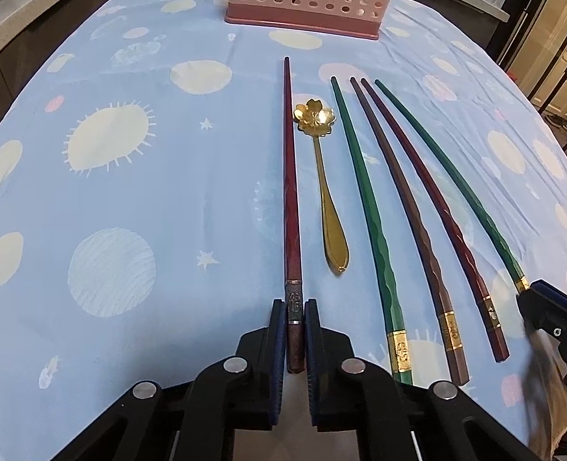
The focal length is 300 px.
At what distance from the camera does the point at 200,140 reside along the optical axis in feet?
0.56

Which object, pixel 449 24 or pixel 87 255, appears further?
pixel 449 24

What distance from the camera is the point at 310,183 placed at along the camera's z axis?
0.17m

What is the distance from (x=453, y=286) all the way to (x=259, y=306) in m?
0.11

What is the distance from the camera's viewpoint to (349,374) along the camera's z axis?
70 millimetres

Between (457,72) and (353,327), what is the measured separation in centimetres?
35.0

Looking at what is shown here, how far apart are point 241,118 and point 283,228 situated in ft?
0.28

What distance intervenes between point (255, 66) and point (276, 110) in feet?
0.20

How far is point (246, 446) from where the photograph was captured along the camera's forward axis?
0.10 meters

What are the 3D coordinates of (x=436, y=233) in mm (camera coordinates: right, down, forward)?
(91, 2, 160)

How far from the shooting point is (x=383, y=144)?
0.619ft

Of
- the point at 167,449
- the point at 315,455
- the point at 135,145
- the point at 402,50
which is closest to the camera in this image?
the point at 167,449

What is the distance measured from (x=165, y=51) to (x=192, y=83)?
70 mm

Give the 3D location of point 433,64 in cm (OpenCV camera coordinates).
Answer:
(18.1, -20.3, 28.7)

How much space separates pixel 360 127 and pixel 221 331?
161 millimetres

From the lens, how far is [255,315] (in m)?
0.13

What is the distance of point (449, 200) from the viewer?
0.578 feet

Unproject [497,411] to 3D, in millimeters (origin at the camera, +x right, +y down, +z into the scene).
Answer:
(117, 100, 108)

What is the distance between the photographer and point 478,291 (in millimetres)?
142

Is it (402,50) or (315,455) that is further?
(402,50)

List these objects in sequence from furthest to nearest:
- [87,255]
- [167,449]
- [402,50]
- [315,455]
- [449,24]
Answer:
[449,24]
[402,50]
[87,255]
[315,455]
[167,449]

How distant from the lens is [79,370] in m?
0.10
